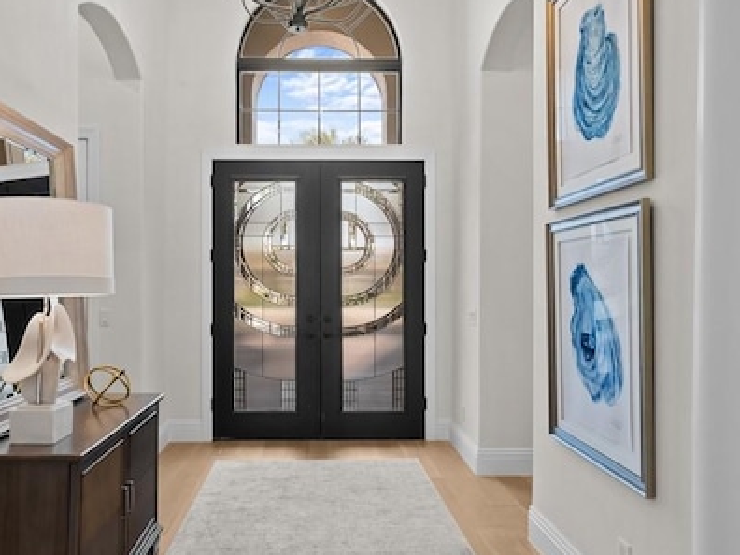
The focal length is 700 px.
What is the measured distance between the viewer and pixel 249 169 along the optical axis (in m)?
5.20

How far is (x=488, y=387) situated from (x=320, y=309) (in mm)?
1443

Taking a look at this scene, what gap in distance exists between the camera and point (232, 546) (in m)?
3.07

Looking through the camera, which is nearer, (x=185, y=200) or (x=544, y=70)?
(x=544, y=70)

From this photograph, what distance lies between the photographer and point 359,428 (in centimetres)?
525

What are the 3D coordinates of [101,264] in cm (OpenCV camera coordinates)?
(-84, -4, 215)

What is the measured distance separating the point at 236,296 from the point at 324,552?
8.36ft

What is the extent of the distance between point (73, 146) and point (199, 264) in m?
2.13

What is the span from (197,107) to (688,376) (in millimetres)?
4201

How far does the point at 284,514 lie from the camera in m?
3.50

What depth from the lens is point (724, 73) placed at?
1.36 meters

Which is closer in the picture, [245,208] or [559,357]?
[559,357]

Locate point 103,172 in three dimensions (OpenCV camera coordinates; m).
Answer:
(-1.83, -0.72, 4.70)

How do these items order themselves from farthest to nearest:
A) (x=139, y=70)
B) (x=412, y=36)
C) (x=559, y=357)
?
(x=412, y=36)
(x=139, y=70)
(x=559, y=357)

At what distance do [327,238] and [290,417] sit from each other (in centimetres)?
138

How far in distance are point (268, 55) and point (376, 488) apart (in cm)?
331

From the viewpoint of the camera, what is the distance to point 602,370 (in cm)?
250

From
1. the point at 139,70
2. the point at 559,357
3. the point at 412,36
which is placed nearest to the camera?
the point at 559,357

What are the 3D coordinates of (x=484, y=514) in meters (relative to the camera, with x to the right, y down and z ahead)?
(0.58, 1.22, 3.62)

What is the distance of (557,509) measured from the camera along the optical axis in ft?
9.69

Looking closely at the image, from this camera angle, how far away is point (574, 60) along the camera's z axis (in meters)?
2.79

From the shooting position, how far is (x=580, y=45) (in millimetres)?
2731
